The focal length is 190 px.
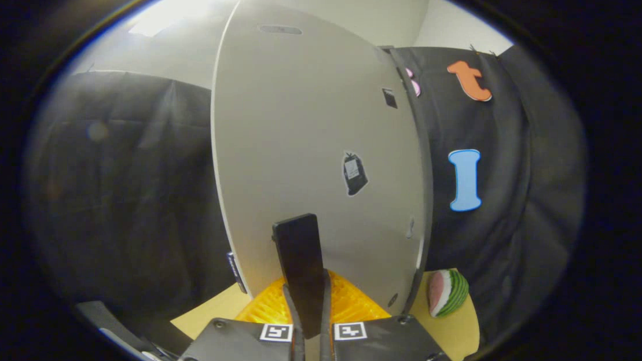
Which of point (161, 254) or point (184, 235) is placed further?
point (184, 235)

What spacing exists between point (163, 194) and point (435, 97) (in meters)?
1.303

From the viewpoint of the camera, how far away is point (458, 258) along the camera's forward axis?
0.667 metres

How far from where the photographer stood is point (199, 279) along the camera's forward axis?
2.305 feet

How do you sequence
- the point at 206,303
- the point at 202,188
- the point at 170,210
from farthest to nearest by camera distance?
the point at 202,188
the point at 170,210
the point at 206,303

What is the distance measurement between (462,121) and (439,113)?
114 millimetres

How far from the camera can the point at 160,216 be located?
2.017ft

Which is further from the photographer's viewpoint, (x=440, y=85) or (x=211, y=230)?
(x=211, y=230)

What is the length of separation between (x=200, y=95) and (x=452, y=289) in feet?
5.152

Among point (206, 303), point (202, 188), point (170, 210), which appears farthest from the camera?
point (202, 188)

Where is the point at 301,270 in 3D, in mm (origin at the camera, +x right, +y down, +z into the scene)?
(-13, 72, 118)

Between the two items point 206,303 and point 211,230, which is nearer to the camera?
point 206,303

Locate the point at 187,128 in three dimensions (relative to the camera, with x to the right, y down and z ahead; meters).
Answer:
(-0.680, -0.328, 0.769)

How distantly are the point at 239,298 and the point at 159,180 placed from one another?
0.722m

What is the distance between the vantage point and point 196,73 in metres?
0.790

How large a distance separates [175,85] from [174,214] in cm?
78.3

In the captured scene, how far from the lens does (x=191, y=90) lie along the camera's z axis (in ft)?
2.499

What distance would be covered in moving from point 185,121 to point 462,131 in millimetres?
1297

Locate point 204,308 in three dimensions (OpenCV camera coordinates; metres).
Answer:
(-0.490, 0.605, 0.502)

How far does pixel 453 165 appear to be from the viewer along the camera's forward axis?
0.653m

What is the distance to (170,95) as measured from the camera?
0.642 m

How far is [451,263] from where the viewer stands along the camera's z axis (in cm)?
68.7

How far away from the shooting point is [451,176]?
665mm
